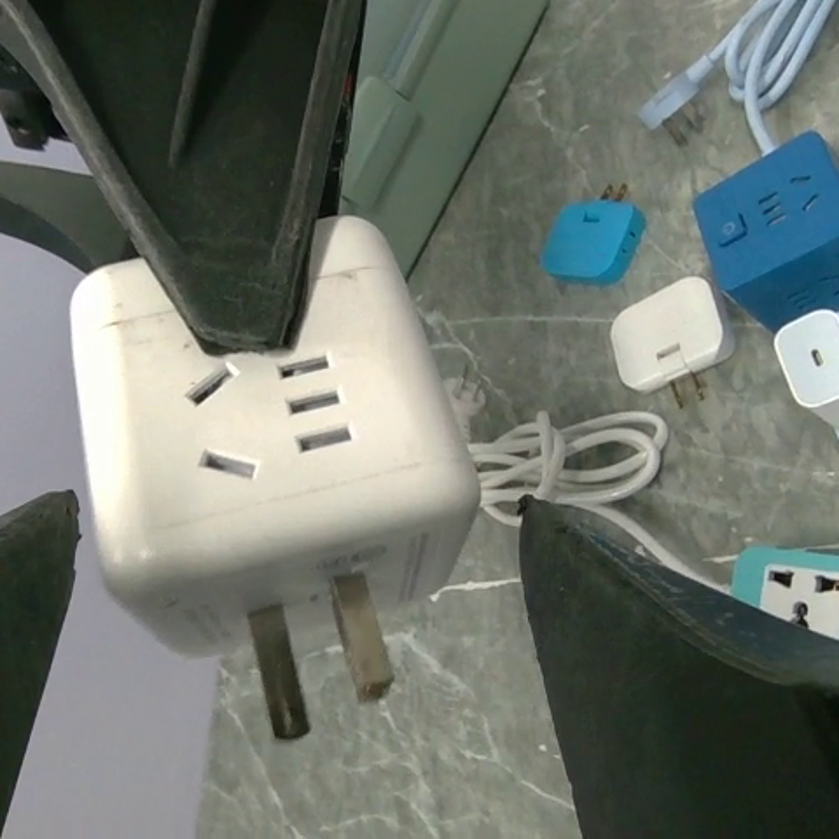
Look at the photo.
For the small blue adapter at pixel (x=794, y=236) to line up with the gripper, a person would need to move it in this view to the left.
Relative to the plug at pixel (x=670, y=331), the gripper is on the left.
